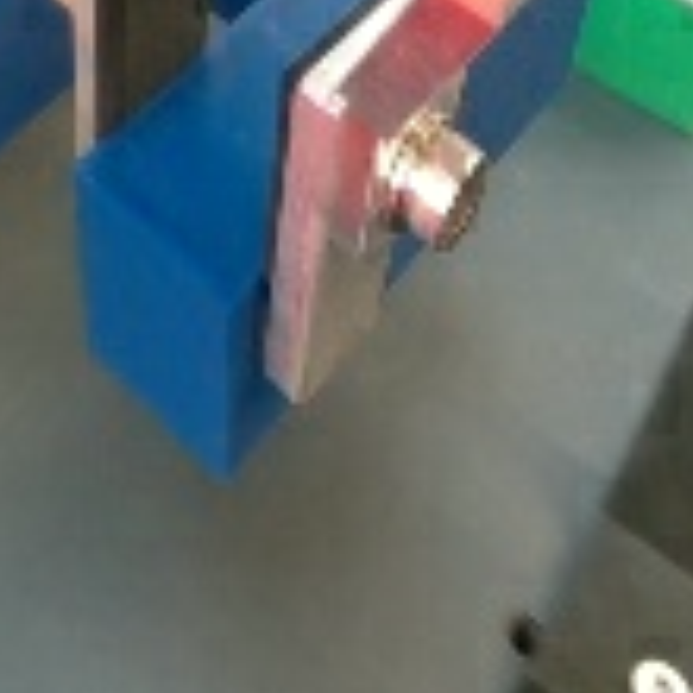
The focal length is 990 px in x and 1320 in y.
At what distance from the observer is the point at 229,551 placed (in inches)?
8.66

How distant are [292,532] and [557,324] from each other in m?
0.08

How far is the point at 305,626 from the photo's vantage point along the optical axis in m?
0.21

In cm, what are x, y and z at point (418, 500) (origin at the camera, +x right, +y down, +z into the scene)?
(1.6, 2.7, 23.1)

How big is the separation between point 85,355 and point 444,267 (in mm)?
93

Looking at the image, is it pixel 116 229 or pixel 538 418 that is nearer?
pixel 116 229

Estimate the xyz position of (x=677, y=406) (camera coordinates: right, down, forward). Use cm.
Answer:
(6.7, 1.0, 22.0)

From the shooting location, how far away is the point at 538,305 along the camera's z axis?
10.27 inches

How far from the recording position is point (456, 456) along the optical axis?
238 millimetres

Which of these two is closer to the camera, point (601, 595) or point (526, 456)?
point (601, 595)

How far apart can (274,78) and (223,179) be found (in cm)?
2.0

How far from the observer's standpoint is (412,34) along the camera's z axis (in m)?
0.13

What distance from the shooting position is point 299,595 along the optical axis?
0.712ft

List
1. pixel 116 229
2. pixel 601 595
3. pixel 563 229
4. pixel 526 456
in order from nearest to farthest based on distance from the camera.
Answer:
1. pixel 116 229
2. pixel 601 595
3. pixel 526 456
4. pixel 563 229

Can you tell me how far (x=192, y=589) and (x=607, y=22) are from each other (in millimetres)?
165

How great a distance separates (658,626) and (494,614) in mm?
32

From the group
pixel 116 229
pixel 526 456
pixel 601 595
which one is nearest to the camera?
pixel 116 229

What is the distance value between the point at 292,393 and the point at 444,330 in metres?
0.12

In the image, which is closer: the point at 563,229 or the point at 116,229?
the point at 116,229

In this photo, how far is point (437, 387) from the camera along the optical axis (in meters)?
0.25

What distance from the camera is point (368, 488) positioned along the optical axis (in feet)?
0.76

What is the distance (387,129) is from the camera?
0.395ft

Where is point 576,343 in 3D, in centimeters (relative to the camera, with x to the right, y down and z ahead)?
(5.5, 0.0, 25.6)
